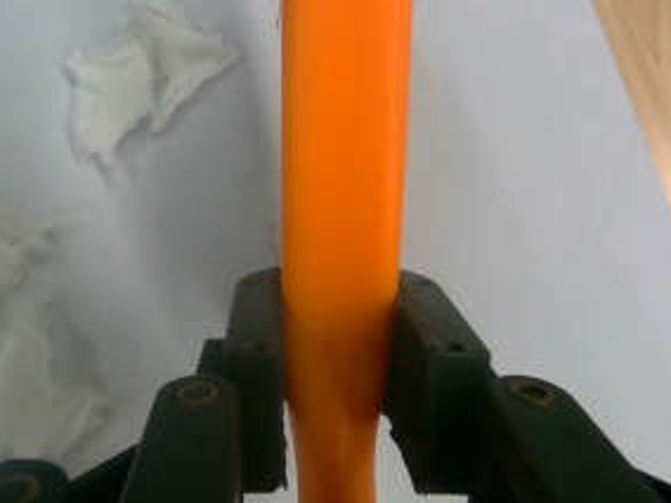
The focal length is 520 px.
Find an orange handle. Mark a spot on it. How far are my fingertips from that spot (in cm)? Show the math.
Where the fingertips would meet: at (328, 312), depth ≈ 11.2 cm
Orange handle: at (346, 43), depth ≈ 8.0 cm
Ahead = object depth - fingertip depth = 8.0 - 11.2 = -3.2 cm
Right of the fingertips ≈ 0.0 cm
Down from the fingertips ≈ -4.4 cm
Straight-line distance = sqrt(ahead^2 + right^2 + down^2) = sqrt((-3.2)^2 + 0.0^2 + (-4.4)^2) = 5.4 cm
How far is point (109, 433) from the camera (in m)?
0.164
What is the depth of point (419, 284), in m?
0.101
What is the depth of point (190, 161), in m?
0.180
